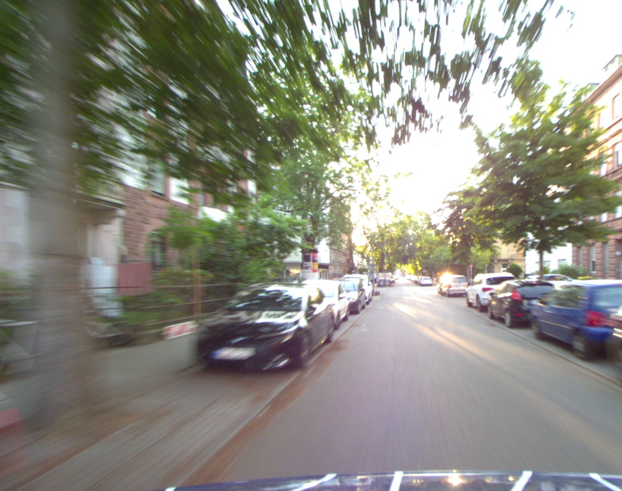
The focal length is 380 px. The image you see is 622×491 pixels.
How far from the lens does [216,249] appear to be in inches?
620

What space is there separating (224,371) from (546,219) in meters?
11.3

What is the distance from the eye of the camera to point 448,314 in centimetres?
1552

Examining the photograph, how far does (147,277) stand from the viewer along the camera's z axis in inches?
473

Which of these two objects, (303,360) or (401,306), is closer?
(303,360)

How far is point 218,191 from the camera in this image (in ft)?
26.6

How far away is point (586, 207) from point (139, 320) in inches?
522

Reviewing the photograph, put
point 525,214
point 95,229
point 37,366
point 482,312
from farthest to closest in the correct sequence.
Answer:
1. point 95,229
2. point 482,312
3. point 525,214
4. point 37,366

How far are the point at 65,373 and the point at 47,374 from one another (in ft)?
0.43

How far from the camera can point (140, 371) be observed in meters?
7.24

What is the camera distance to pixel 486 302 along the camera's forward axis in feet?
46.9

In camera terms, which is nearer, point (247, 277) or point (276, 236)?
point (247, 277)

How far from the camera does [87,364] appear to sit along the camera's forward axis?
451 cm

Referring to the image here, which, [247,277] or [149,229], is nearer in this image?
[247,277]

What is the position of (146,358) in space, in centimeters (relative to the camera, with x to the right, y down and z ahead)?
(-311, 229, 836)

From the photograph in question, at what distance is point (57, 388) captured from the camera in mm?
4187

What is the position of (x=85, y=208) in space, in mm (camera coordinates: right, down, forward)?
(-7719, -1188, 16142)

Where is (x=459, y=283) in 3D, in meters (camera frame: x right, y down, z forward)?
(10.68, 2.63, 25.53)

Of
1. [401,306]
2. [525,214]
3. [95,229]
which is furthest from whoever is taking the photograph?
[401,306]

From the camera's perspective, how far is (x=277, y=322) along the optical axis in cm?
670

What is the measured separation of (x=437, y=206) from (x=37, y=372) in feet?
98.4

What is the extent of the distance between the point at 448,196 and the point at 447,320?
18301mm

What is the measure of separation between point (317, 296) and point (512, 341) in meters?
5.22
